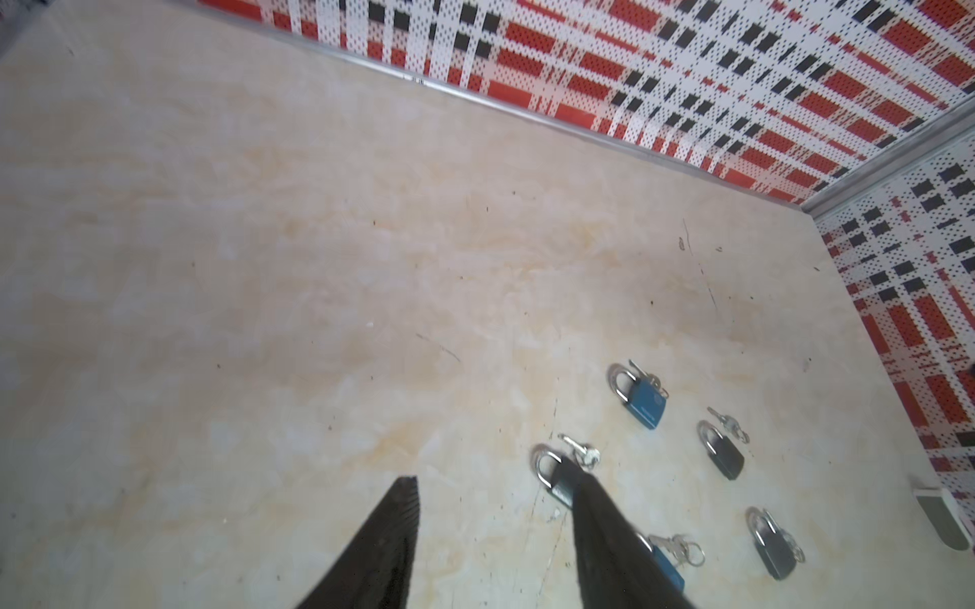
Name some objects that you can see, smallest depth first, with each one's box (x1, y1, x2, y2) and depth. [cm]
1. silver key: [645, 534, 706, 567]; 31.8 cm
2. silver key: [559, 433, 600, 470]; 32.3 cm
3. black padlock: [746, 507, 804, 581]; 34.0 cm
4. blue padlock: [607, 360, 669, 429]; 35.4 cm
5. black padlock: [697, 420, 744, 480]; 36.9 cm

